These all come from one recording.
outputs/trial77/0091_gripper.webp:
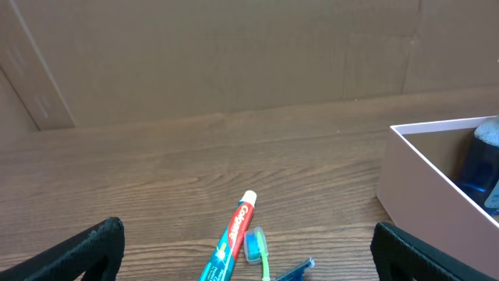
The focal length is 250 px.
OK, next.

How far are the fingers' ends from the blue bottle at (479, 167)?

11.7in

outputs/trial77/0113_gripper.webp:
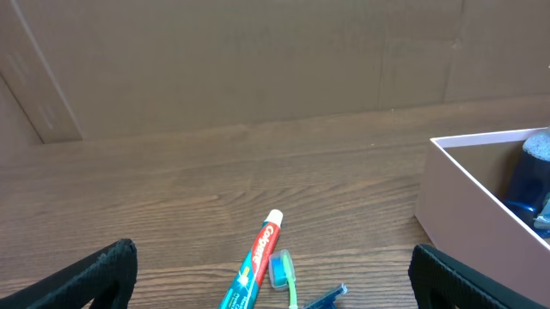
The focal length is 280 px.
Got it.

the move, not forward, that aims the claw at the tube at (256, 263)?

Left 0.7in, then down 5.7in

